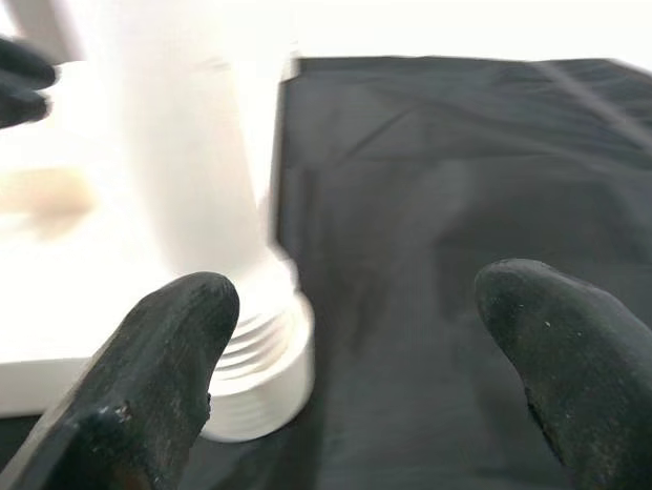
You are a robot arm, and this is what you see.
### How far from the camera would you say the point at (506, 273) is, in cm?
9.0 centimetres.

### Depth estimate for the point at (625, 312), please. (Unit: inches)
2.8 inches.

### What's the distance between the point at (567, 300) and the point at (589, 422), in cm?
2.0 centimetres.

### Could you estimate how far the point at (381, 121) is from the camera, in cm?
42.7 centimetres.

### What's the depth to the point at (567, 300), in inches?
2.9 inches.

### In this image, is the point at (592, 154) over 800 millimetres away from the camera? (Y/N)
N.

